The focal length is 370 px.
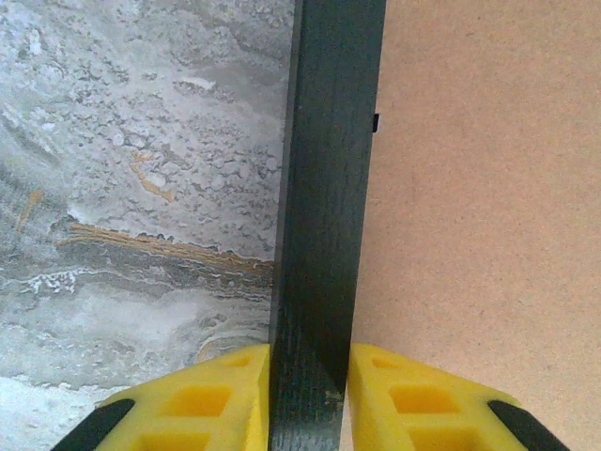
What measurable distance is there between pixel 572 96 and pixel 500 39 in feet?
0.09

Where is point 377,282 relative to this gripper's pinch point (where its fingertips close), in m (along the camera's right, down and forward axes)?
(0.020, -0.018, 0.016)

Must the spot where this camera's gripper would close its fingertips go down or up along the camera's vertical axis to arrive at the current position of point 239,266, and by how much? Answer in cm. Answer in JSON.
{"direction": "up", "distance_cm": 2.3}

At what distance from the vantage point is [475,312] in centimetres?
11.4

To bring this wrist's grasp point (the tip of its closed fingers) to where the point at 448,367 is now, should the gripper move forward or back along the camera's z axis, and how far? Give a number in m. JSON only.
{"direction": "forward", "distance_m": 0.023}

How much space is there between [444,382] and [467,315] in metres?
0.05

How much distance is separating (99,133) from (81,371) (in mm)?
68

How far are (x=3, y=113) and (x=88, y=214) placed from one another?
33 millimetres

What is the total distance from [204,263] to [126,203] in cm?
2.7

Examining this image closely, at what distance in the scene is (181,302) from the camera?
0.352 ft

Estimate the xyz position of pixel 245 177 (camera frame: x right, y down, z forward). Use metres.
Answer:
(-0.017, -0.014, 0.105)

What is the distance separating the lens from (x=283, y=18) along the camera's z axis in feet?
0.33

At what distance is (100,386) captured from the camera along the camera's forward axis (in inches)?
4.22

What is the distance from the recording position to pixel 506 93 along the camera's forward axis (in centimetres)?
10.6

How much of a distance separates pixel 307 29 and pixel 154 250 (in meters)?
0.07

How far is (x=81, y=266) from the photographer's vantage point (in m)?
0.10

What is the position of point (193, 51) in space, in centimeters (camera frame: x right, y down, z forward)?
(-3.0, -4.7, 9.9)

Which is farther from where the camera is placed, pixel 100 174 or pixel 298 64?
pixel 100 174

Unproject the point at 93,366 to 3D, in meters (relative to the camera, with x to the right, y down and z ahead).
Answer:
(-0.062, 0.041, 0.106)

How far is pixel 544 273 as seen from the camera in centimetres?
11.5

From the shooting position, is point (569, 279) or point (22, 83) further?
point (569, 279)

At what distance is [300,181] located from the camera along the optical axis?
7.9 centimetres

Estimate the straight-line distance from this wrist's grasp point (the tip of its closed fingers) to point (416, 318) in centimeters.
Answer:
3.8

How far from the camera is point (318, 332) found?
0.08 metres

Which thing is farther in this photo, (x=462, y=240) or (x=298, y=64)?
(x=462, y=240)
